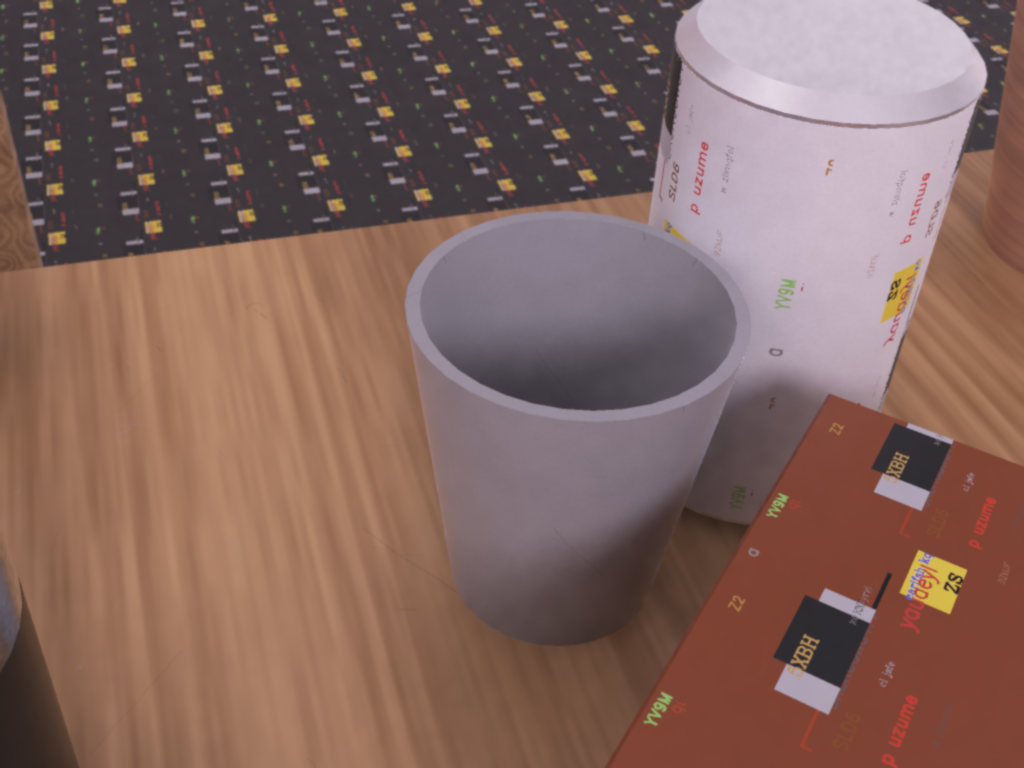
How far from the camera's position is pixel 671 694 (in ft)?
0.656

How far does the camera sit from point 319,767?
10.36 inches

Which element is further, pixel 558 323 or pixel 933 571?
pixel 558 323

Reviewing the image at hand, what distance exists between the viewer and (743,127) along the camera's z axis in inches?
9.92

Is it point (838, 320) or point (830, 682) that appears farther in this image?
point (838, 320)

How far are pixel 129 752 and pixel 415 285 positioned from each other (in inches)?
4.56

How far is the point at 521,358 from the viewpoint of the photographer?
0.299 m

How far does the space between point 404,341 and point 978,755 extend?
8.63 inches

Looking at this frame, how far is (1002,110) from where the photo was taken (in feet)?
1.326

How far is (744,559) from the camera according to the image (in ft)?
0.731

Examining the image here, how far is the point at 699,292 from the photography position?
0.273 metres

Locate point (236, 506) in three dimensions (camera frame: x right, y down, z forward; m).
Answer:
(-0.070, 0.031, 0.319)

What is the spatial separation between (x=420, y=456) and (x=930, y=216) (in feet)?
0.474

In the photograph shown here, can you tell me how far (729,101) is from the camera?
0.825 feet

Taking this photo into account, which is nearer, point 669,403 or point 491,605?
point 669,403

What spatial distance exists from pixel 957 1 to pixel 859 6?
289.0 cm

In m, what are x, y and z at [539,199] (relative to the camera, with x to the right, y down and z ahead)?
(0.047, -0.318, 2.151)
